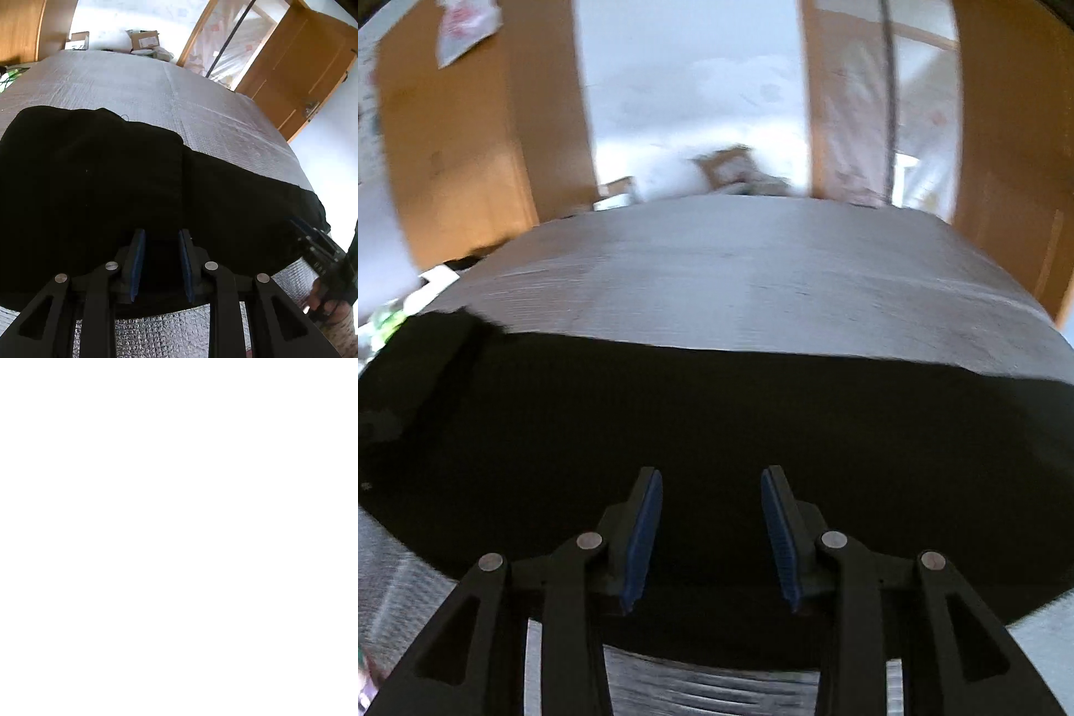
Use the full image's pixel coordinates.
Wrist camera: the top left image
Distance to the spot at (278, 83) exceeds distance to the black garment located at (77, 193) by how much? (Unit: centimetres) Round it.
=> 107 centimetres.
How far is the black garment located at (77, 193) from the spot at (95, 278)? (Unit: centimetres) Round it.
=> 7 centimetres.
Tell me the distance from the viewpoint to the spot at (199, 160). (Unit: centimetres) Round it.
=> 20 centimetres.
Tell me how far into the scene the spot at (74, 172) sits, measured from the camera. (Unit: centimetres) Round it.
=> 11 centimetres.
